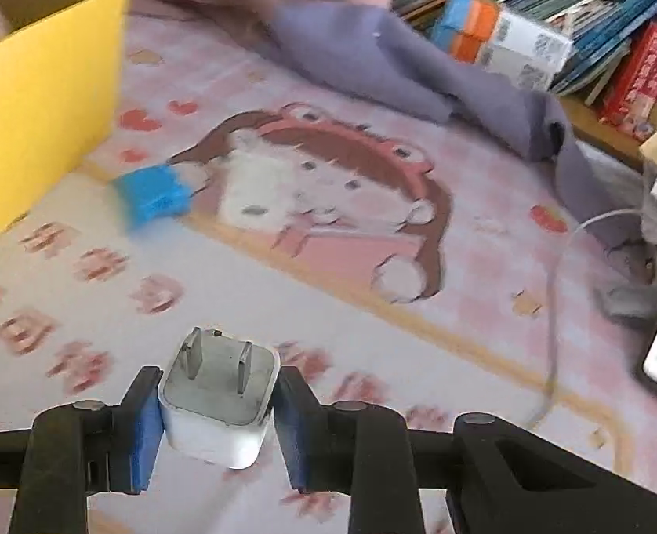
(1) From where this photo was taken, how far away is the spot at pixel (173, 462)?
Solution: 240 mm
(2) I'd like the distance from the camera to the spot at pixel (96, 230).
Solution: 328 mm
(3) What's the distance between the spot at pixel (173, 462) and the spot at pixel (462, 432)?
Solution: 184 mm
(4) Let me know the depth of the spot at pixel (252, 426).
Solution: 121 mm
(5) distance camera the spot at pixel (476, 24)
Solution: 583 mm
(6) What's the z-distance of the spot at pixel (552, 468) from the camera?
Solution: 78 mm
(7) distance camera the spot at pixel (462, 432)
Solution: 89 mm
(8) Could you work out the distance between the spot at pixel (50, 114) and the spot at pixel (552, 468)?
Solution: 321 mm
